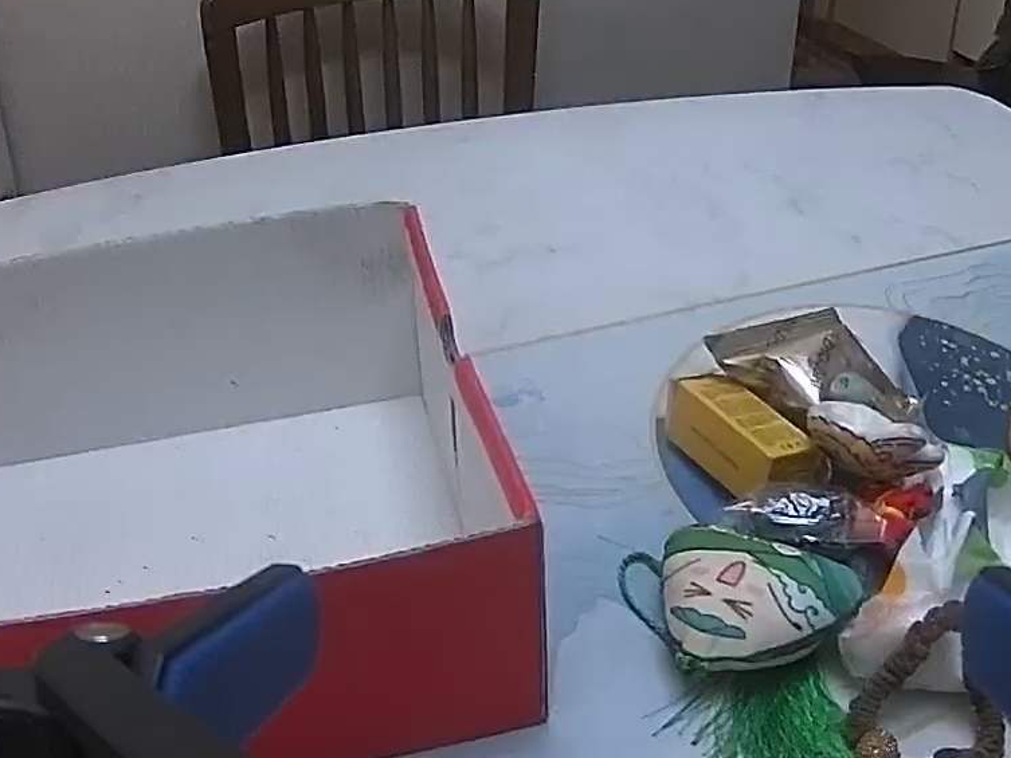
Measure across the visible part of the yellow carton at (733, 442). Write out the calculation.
Actual size ≈ 4.1 cm
Edge pixels: (707, 476), (766, 402)
Apparent size = √((766 − 707)² + (476 − 402)²) = 95 px
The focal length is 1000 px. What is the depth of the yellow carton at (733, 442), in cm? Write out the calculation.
Depth = focal length × actual size ÷ apparent size = 1000 × 4.1 ÷ 95 = 43.2 cm
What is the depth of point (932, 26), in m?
2.89
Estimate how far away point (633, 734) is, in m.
0.34
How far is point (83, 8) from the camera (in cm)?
108.8
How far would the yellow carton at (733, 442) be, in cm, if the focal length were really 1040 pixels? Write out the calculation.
Depth = focal length × actual size ÷ apparent size = 1040 × 4.1 ÷ 95 = 44.9 cm
